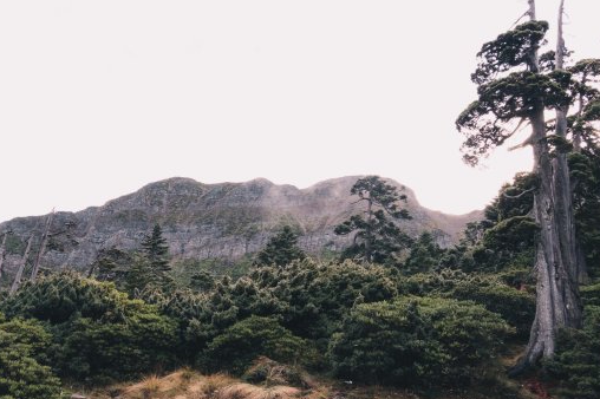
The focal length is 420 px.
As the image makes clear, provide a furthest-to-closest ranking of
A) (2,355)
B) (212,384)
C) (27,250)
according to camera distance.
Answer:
(27,250)
(212,384)
(2,355)

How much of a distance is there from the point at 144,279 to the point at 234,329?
51.8 ft

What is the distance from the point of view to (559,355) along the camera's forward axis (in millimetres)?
12063

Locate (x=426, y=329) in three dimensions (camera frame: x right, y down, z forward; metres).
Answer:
(3.53, 3.64, 11.66)

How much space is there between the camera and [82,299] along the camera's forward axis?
1315 centimetres

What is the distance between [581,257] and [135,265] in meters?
25.2

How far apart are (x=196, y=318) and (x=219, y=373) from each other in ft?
7.96

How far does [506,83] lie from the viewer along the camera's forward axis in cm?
1513

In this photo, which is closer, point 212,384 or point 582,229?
point 212,384

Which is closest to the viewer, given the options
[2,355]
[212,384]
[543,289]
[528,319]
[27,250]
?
[2,355]

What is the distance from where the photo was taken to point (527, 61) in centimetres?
1665

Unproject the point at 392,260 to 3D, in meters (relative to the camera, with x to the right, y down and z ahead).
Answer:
(7.14, 4.73, 32.32)

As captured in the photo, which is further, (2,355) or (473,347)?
(473,347)

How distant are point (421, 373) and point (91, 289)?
1036cm

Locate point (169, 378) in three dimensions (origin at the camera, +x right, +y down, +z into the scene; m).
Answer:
(-3.62, 4.96, 11.30)

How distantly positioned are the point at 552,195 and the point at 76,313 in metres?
16.4

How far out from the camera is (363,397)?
10.2 metres

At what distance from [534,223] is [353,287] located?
657cm

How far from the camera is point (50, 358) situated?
11.3 metres

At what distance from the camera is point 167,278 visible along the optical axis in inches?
1195

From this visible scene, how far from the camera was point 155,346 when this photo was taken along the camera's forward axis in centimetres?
1279

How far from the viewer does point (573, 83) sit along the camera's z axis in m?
15.0

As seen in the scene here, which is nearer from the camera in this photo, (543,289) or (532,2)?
(543,289)
